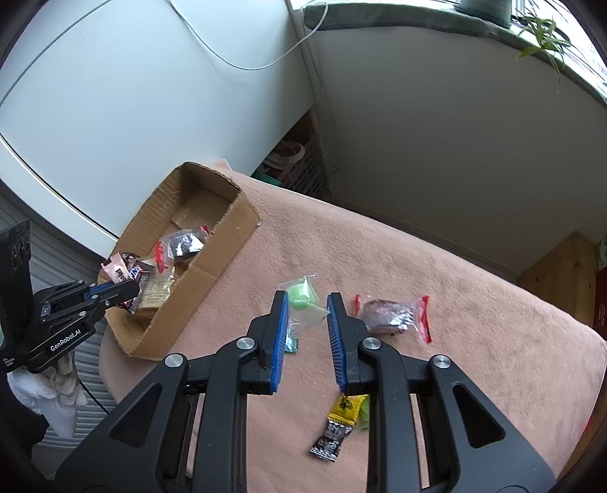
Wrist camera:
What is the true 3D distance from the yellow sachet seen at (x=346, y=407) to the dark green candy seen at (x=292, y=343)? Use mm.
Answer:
88mm
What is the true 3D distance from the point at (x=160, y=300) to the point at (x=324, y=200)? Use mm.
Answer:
869mm
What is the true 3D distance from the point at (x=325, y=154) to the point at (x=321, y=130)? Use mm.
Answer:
115mm
